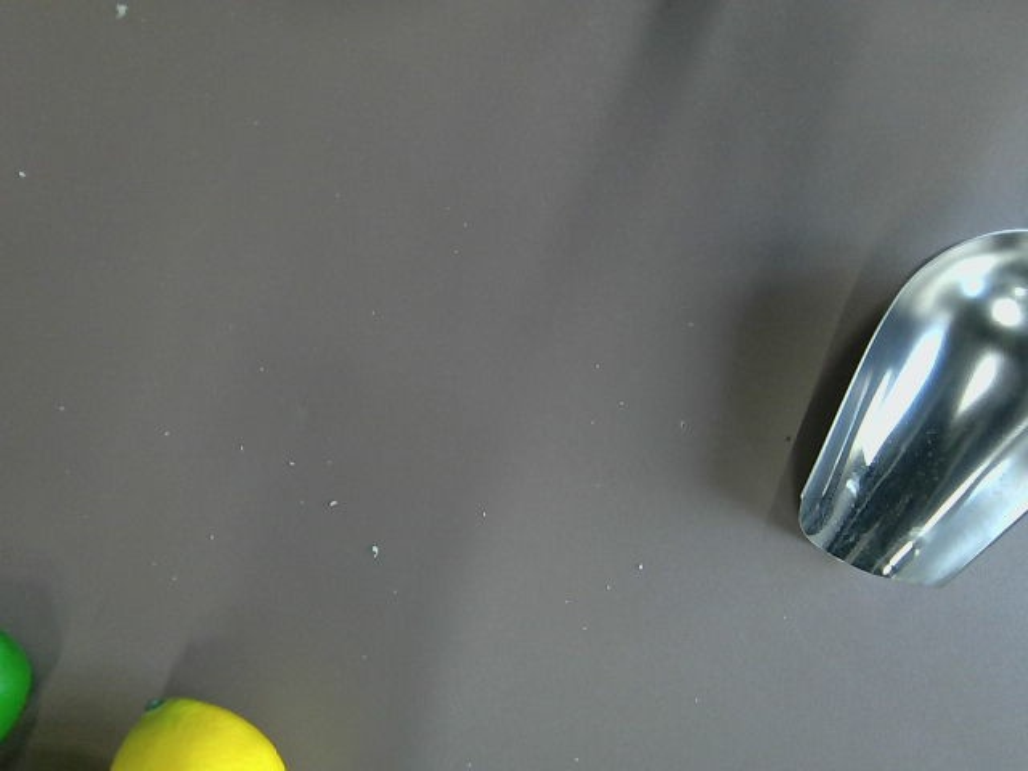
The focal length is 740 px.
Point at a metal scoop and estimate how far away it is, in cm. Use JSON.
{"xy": [919, 477], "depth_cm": 30.2}
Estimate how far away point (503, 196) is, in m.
0.320
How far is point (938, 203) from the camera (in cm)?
32.1
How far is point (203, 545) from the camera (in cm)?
32.0
